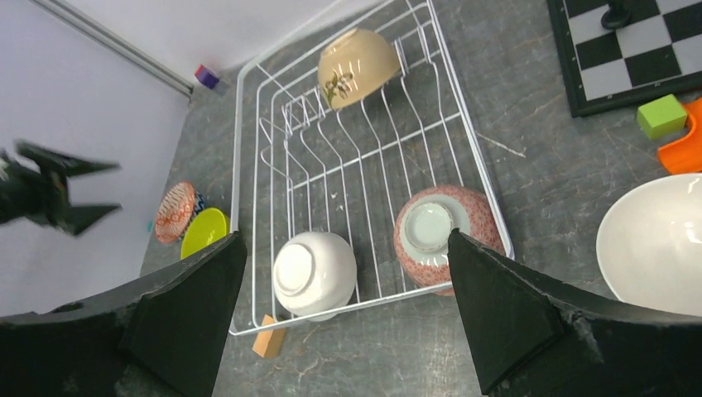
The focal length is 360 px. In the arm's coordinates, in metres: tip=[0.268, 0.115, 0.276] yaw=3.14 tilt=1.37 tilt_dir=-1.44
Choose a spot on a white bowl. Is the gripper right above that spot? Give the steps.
White bowl: pixel (315, 260)
Going straight down, the gripper lands at: (498, 313)
Error right in the picture ≈ -0.168 m
Error up in the picture ≈ 0.063 m
Picture right, in the arm's axes = (cos(yaw), sin(yaw)) = (cos(3.14), sin(3.14)) = (-1.000, 0.002)
Picture up, in the arm's axes = (-sin(yaw), cos(yaw)) = (-0.002, -1.000)
Move = error right · picture right + error up · picture up = -0.168 · (-1.000, 0.002) + 0.063 · (-0.002, -1.000) = (0.168, -0.063) m
Goal = tip + move = (0.268, 0.115) + (0.168, -0.063) = (0.436, 0.052) m
Distance to move = √(0.168² + (-0.063)²) = 0.179 m
Lined up (within 0.02 m)? 0.179 ≥ 0.02, so no
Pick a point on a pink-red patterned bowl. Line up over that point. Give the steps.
Pink-red patterned bowl: pixel (447, 207)
Going straight down, the gripper lands at: (498, 313)
Error right in the picture ≈ -0.012 m
Error up in the picture ≈ 0.088 m
Picture right, in the arm's axes = (cos(yaw), sin(yaw)) = (cos(3.14), sin(3.14)) = (-1.000, 0.002)
Picture up, in the arm's axes = (-sin(yaw), cos(yaw)) = (-0.002, -1.000)
Move = error right · picture right + error up · picture up = -0.012 · (-1.000, 0.002) + 0.088 · (-0.002, -1.000) = (0.012, -0.088) m
Goal = tip + move = (0.268, 0.115) + (0.012, -0.088) = (0.280, 0.027) m
Distance to move = √(0.012² + (-0.088)²) = 0.089 m
Lined up before the move (within 0.02 m)? 0.089 ≥ 0.02, so no
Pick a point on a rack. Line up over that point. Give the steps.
Rack: pixel (332, 167)
Going straight down, the gripper lands at: (498, 313)
Error right in the picture ≈ -0.200 m
Error up in the picture ≈ 0.229 m
Picture right, in the arm's axes = (cos(yaw), sin(yaw)) = (cos(3.14), sin(3.14)) = (-1.000, 0.002)
Picture up, in the arm's axes = (-sin(yaw), cos(yaw)) = (-0.002, -1.000)
Move = error right · picture right + error up · picture up = -0.200 · (-1.000, 0.002) + 0.229 · (-0.002, -1.000) = (0.200, -0.229) m
Goal = tip + move = (0.268, 0.115) + (0.200, -0.229) = (0.468, -0.114) m
Distance to move = √(0.200² + (-0.229)²) = 0.304 m
Lined up before the move (within 0.02 m)? 0.304 ≥ 0.02, so no
